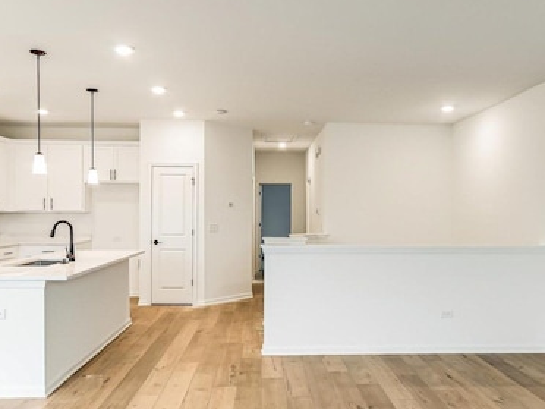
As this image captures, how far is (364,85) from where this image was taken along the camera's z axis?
14.3 ft

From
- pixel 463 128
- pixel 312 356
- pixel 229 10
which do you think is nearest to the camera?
pixel 229 10

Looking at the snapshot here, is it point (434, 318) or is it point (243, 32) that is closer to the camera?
point (243, 32)

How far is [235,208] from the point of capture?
6.60 metres

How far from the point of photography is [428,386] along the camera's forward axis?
131 inches

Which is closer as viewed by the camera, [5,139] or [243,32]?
[243,32]

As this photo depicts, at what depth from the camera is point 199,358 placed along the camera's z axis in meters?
4.01

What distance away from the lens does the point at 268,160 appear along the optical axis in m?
9.55

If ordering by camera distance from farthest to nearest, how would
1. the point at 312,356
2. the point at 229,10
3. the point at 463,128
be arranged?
the point at 463,128 > the point at 312,356 > the point at 229,10

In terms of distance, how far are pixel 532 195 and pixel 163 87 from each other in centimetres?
404

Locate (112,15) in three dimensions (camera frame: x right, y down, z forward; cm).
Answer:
(-106, -126, 289)

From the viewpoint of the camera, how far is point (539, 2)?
8.51 ft

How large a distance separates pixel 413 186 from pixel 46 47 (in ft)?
15.9

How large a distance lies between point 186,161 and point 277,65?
2.81 metres

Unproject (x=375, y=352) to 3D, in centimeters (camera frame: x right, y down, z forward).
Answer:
(102, 145, 411)

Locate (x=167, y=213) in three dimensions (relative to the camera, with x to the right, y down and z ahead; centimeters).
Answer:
(-151, 13, 624)

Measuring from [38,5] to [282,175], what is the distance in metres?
7.00

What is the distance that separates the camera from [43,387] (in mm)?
3182

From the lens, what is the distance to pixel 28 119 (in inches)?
250

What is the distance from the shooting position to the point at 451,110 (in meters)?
5.34

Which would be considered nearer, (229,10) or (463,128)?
(229,10)

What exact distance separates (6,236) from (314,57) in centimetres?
567

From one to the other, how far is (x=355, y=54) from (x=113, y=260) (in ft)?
9.65
